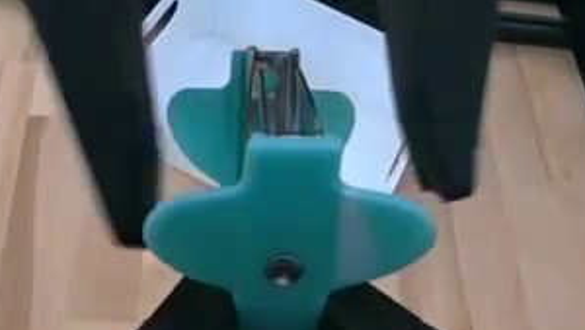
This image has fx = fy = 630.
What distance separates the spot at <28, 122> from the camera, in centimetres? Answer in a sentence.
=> From the lens, the spot at <28, 122> is about 45.2 centimetres away.
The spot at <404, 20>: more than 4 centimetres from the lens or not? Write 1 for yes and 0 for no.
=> 1
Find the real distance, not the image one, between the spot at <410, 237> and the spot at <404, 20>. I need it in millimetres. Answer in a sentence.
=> Going straight from the spot at <410, 237> to the spot at <404, 20> covers 26 millimetres.
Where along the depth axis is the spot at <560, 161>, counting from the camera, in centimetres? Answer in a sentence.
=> Relative to the camera, the spot at <560, 161> sits at a depth of 55.3 centimetres.
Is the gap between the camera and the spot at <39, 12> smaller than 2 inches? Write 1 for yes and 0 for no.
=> 0
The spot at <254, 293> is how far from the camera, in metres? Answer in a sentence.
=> From the viewpoint of this photo, the spot at <254, 293> is 0.075 metres away.
